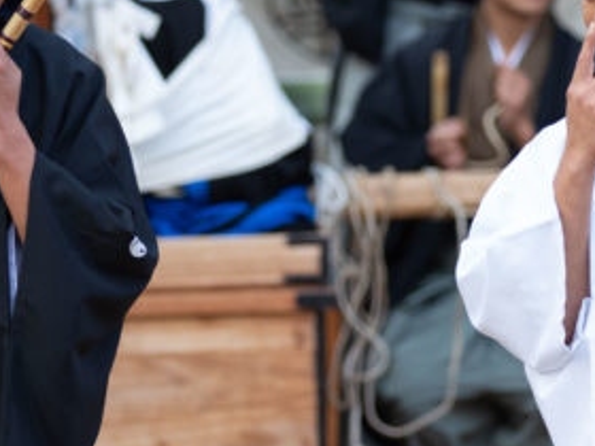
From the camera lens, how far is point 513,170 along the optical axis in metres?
5.76

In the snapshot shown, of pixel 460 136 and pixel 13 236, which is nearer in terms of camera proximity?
pixel 13 236

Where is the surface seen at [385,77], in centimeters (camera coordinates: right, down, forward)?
(26, -43, 1177)

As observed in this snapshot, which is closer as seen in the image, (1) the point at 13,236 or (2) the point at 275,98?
(1) the point at 13,236

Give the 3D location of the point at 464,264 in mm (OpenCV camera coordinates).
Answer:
(240, 60, 5681)

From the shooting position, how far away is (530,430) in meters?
10.8

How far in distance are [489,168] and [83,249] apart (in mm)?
5968

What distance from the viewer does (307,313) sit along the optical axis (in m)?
9.60

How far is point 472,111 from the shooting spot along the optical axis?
11.5 meters

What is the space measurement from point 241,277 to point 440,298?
6.24 feet

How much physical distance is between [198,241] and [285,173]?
1.03 metres

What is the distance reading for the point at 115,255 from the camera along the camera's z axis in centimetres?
530

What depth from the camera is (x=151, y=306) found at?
9430 millimetres

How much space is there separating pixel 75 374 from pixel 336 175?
552cm

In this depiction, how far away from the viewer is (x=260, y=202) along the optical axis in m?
10.4

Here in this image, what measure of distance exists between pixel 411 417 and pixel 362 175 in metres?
0.70

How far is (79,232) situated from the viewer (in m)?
5.24

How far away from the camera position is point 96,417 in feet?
17.7

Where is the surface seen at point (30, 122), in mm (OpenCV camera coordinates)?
(-367, -139, 5438)

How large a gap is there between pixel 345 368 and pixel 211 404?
154cm
